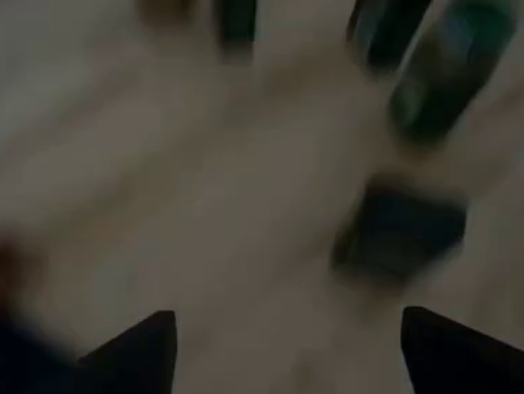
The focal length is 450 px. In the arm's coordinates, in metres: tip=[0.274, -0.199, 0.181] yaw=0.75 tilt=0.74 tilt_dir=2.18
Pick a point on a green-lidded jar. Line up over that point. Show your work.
Green-lidded jar: at (461, 47)
Going straight down, the gripper lands at: (230, 387)
Offset right in the image ≈ 0.130 m
Offset up in the image ≈ 0.191 m
Image right, in the arm's axes = (cos(yaw), sin(yaw)) = (cos(0.75), sin(0.75)) = (0.732, 0.682)
Image up, in the arm's axes = (-sin(yaw), cos(yaw)) = (-0.682, 0.732)
Move = offset right × image right + offset up × image up = 0.130 × (0.732, 0.682) + 0.191 × (-0.682, 0.732) = (-0.035, 0.228) m
Target = tip + move = (0.274, -0.199) + (-0.035, 0.228) = (0.239, 0.029) m
Distance to move = √((-0.035)² + 0.228²) = 0.231 m
Lined up before moving (within 0.02 m)? 0.231 ≥ 0.02, so no
